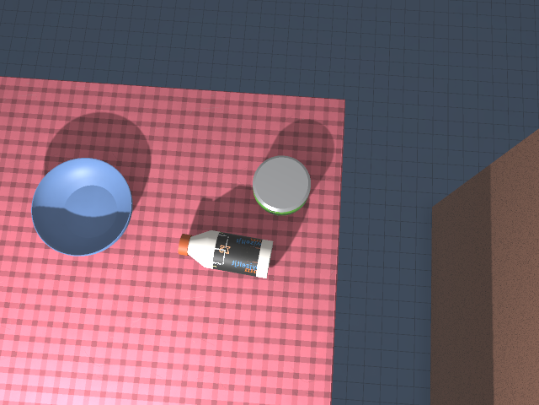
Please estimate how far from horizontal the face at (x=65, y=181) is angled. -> 39 deg.
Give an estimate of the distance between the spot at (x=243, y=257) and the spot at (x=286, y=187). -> 12 centimetres.
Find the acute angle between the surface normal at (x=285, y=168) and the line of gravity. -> 0 deg.
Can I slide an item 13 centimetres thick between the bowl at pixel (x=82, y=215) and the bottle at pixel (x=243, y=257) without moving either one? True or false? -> False.
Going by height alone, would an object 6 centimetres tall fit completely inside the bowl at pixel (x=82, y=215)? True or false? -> False.
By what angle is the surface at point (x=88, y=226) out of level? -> 0 deg.
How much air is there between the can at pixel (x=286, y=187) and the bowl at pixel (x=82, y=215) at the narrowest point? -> 17 centimetres.
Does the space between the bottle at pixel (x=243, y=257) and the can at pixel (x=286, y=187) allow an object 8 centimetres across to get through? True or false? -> False.
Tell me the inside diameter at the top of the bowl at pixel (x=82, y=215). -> 14 centimetres.
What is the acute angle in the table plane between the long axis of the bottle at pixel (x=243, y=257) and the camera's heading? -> 79 deg.
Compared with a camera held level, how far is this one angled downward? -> 77 deg.
